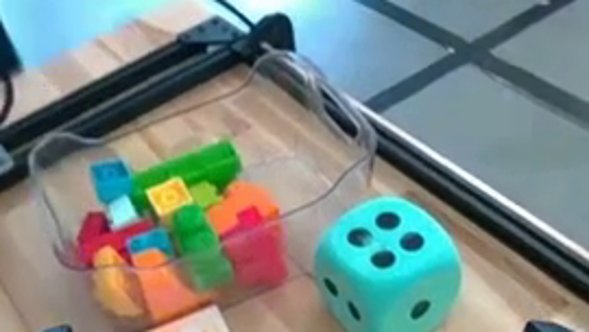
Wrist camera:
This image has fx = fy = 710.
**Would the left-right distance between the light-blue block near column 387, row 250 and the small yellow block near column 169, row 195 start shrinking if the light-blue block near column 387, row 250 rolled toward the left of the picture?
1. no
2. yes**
2

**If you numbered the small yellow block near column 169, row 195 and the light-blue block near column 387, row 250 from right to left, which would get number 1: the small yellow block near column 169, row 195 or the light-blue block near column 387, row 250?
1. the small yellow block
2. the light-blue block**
2

